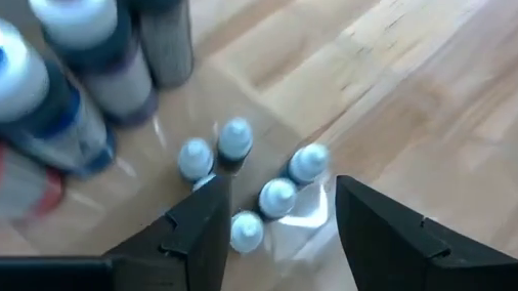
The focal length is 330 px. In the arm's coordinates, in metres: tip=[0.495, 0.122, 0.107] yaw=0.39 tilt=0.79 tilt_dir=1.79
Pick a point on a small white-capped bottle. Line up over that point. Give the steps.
Small white-capped bottle: pixel (234, 139)
Spot straight below the gripper: (262, 220)
Gap right in the image ≈ -0.015 m
Gap up in the image ≈ 0.039 m
Image right, in the arm's axes = (cos(yaw), sin(yaw)) = (cos(0.39), sin(0.39)) = (0.925, 0.380)
Image up, in the arm's axes = (-sin(yaw), cos(yaw)) = (-0.380, 0.925)
Move = gap right · image right + gap up · image up = -0.015 · (0.925, 0.380) + 0.039 · (-0.380, 0.925) = (-0.029, 0.030) m
Goal = tip + move = (0.495, 0.122) + (-0.029, 0.030) = (0.466, 0.152) m
Length of the move = √((-0.029)² + 0.030²) = 0.042 m
Already lined up (within 0.02 m)? 0.042 ≥ 0.02, so no
